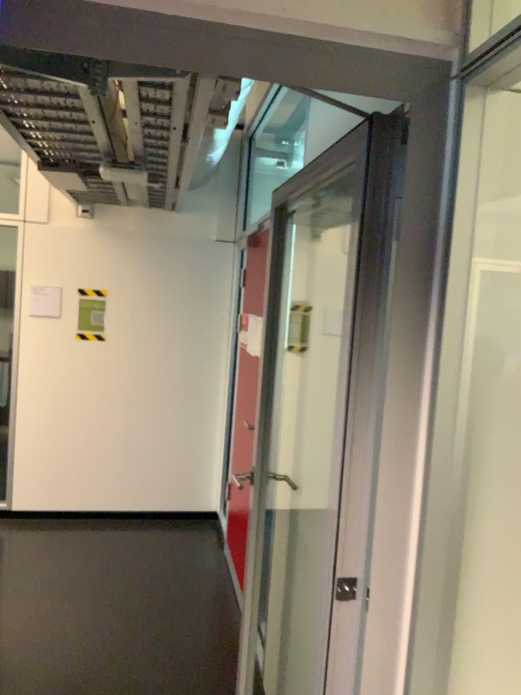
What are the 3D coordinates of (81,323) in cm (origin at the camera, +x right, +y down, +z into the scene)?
(-129, -12, 424)

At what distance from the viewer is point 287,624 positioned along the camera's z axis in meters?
2.21

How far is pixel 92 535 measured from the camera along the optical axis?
160 inches

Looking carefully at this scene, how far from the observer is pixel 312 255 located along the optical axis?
7.16 feet

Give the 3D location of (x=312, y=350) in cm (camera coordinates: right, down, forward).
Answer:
(19, 4, 209)

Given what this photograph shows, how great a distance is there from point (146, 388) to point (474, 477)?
3373mm

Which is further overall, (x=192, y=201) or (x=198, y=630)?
(x=192, y=201)

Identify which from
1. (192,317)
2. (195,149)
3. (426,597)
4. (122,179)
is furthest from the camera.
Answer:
(192,317)

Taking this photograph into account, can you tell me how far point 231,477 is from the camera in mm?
3852

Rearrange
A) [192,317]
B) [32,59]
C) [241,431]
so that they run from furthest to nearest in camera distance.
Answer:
1. [192,317]
2. [241,431]
3. [32,59]

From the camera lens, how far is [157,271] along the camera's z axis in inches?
170

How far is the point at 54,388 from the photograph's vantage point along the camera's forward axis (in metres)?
4.23

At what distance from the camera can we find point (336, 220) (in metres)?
2.08

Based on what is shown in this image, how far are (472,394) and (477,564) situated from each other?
0.37 meters

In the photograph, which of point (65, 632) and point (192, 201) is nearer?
point (65, 632)

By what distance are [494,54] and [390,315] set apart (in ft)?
1.67

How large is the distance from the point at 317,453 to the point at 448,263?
985 millimetres

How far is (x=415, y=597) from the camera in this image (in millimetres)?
1193

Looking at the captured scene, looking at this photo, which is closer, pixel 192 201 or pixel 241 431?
pixel 241 431

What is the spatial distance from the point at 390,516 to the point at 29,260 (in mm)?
3590

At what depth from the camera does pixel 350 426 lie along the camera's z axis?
1.28 metres

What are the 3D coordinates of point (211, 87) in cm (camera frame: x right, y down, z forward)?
(-15, -78, 181)

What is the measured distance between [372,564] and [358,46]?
3.47 ft
